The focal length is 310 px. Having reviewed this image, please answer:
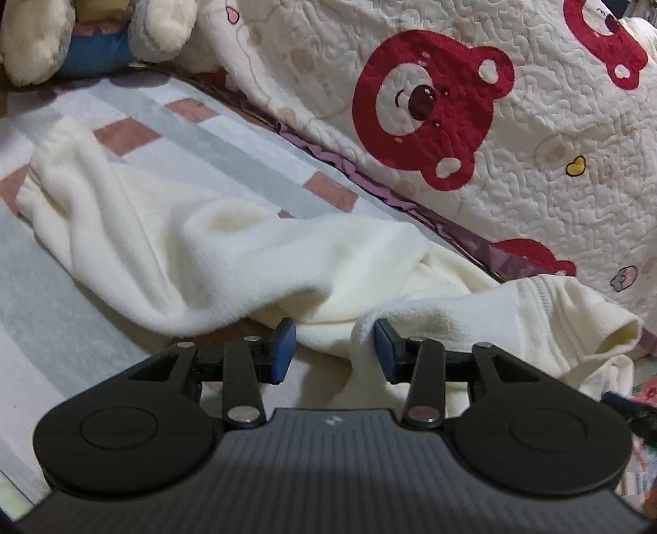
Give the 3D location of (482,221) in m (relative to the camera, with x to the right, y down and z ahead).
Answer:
(0.245, -0.056, 0.460)

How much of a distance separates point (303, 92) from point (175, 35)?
22.6 centimetres

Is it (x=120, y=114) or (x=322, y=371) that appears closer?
(x=322, y=371)

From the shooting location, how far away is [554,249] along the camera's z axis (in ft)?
1.457

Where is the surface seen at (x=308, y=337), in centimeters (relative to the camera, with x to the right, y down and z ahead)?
(-1.4, 5.3, 19.4)

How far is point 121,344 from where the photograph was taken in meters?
0.155

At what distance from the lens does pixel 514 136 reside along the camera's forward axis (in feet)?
1.232

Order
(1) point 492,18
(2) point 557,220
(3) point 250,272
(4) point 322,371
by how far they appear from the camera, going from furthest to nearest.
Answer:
(2) point 557,220
(1) point 492,18
(4) point 322,371
(3) point 250,272

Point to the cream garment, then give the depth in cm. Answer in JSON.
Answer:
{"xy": [230, 254], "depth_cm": 15.2}

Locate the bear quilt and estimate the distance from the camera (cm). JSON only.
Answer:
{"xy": [513, 135], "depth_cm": 37.5}

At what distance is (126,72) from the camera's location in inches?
14.59

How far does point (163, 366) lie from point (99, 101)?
41.9cm

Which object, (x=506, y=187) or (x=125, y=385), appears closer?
(x=125, y=385)

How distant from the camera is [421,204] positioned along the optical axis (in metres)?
0.476

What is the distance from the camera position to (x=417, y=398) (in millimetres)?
67

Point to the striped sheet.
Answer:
(61, 295)

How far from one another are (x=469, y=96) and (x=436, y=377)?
0.423 meters

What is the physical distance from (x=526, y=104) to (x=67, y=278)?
55.5 centimetres

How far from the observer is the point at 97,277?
15.2 centimetres

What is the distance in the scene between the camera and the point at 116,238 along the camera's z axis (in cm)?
16.4
